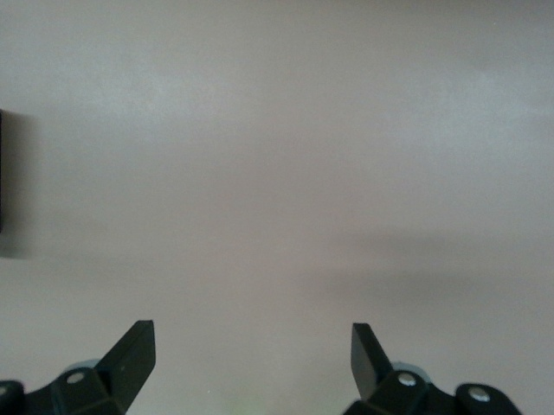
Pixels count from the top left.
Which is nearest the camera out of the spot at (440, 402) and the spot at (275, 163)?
the spot at (440, 402)
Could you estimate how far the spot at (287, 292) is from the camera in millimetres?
604 mm
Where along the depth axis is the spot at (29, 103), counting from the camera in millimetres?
546 mm
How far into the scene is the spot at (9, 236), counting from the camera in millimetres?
584 mm
